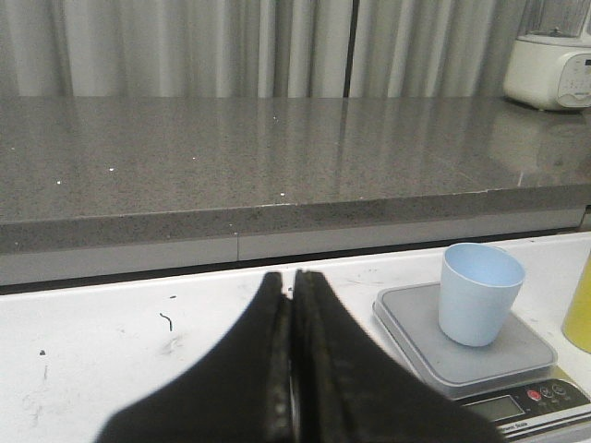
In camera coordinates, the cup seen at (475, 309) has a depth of 16.9 inches.
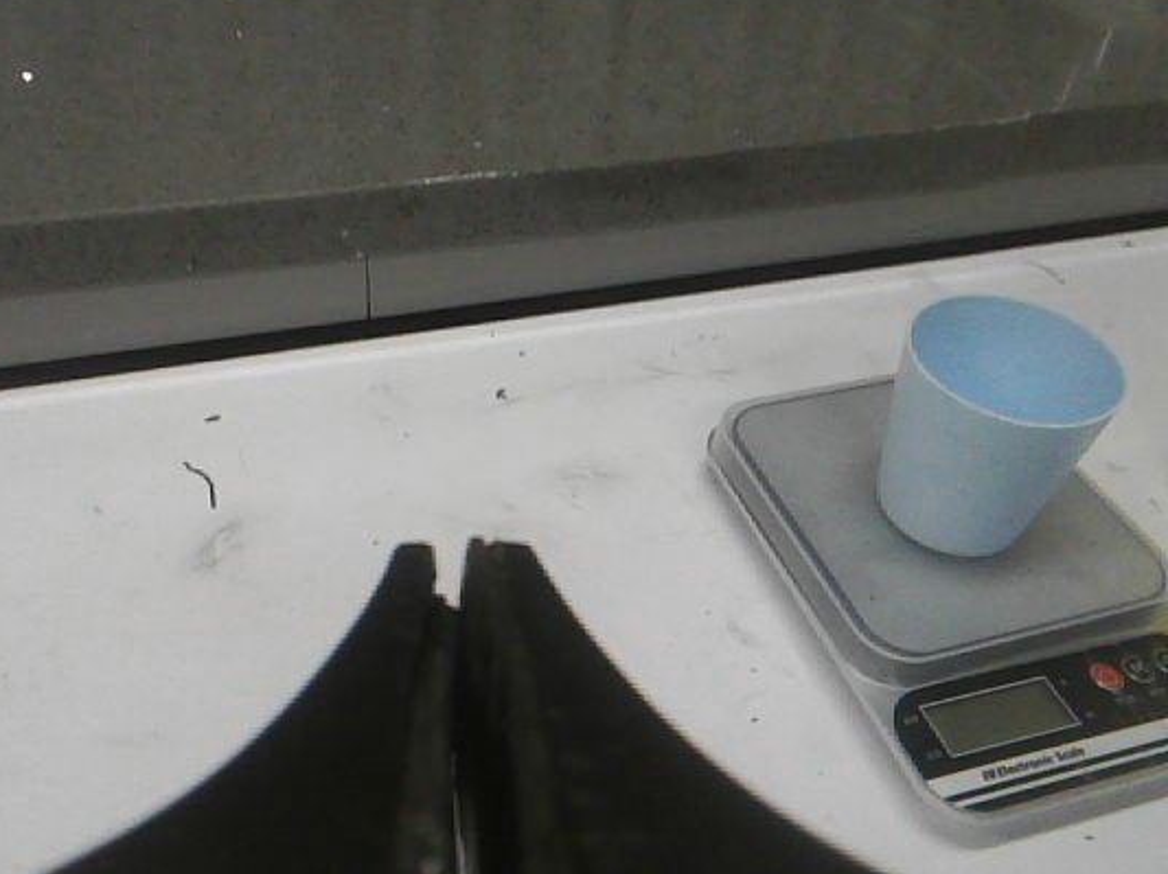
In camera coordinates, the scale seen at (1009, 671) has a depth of 16.1 inches.
